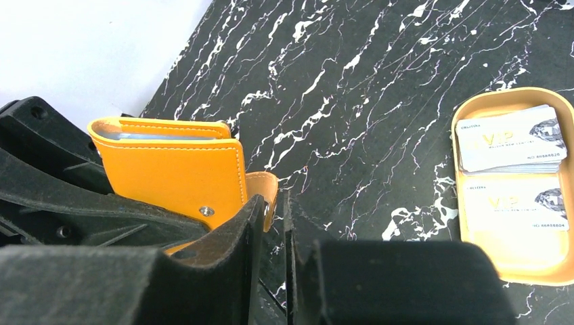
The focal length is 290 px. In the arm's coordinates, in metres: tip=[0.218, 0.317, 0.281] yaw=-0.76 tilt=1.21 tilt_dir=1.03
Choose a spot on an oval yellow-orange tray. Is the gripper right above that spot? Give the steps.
Oval yellow-orange tray: pixel (467, 224)
Where the gripper would land: (384, 228)
Offset right in the picture: about 0.091 m
Offset up in the picture: about -0.001 m
Picture right, in the arm's axes = (cos(yaw), sin(yaw)) = (cos(-0.76), sin(-0.76)) = (0.725, -0.689)
Picture up, in the arm's axes = (-sin(yaw), cos(yaw)) = (0.689, 0.725)
Move = offset right * picture right + offset up * picture up = 0.091 * (0.725, -0.689) + (-0.001) * (0.689, 0.725) = (0.065, -0.063) m
New position = tip + move = (0.218, 0.317) + (0.065, -0.063) = (0.283, 0.254) m
Distance to move = sqrt(0.065^2 + (-0.063)^2) = 0.091 m
Lined up (within 0.02 m)? 0.091 >= 0.02, so no
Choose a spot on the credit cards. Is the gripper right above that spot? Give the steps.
Credit cards: pixel (510, 139)
Where the gripper would land: (384, 228)
Offset right in the picture: about 0.143 m
Offset up in the picture: about 0.083 m
Picture right, in the arm's axes = (cos(yaw), sin(yaw)) = (cos(-0.76), sin(-0.76)) = (0.725, -0.689)
Picture up, in the arm's axes = (-sin(yaw), cos(yaw)) = (0.689, 0.725)
Move = offset right * picture right + offset up * picture up = 0.143 * (0.725, -0.689) + 0.083 * (0.689, 0.725) = (0.161, -0.038) m
New position = tip + move = (0.218, 0.317) + (0.161, -0.038) = (0.379, 0.279) m
Distance to move = sqrt(0.161^2 + (-0.038)^2) = 0.165 m
Lined up (within 0.02 m)? 0.165 >= 0.02, so no
